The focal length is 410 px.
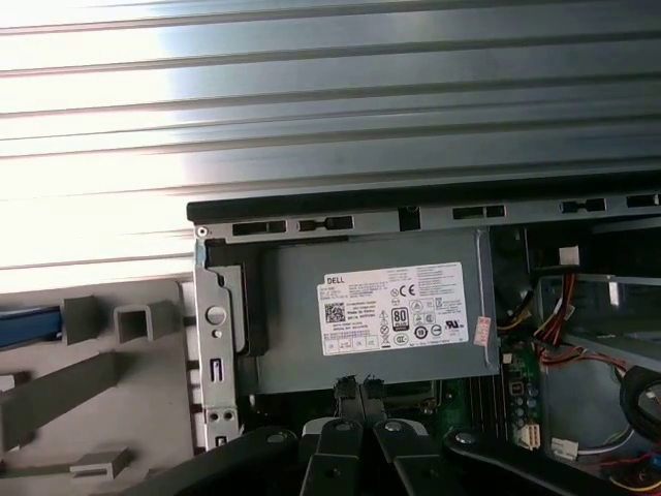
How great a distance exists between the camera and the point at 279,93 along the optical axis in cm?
37.6

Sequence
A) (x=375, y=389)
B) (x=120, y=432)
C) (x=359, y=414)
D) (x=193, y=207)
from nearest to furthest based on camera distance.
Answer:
(x=359, y=414) → (x=375, y=389) → (x=193, y=207) → (x=120, y=432)

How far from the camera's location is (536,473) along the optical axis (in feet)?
0.301

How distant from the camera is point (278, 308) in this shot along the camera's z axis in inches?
8.43

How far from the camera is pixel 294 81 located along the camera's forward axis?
1.235 ft

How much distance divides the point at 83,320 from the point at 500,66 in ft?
1.441

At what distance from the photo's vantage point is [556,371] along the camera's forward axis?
0.366 meters

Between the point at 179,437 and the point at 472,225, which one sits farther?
the point at 179,437

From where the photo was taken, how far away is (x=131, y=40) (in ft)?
1.231

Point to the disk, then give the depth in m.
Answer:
(26, 323), 0.292 m

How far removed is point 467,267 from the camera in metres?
0.217

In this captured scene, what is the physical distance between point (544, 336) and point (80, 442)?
409 millimetres

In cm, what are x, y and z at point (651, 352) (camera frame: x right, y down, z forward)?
(20.4, 6.3, 25.6)

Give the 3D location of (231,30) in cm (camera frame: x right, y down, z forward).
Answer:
(-9.1, -20.7, 37.7)

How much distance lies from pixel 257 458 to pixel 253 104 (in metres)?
0.339

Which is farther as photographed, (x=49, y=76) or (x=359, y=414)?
(x=49, y=76)

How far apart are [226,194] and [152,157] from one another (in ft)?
0.252

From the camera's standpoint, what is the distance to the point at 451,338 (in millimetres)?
216

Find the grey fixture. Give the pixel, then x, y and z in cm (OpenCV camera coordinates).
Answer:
(135, 414), at (-17.5, 14.5, 36.4)
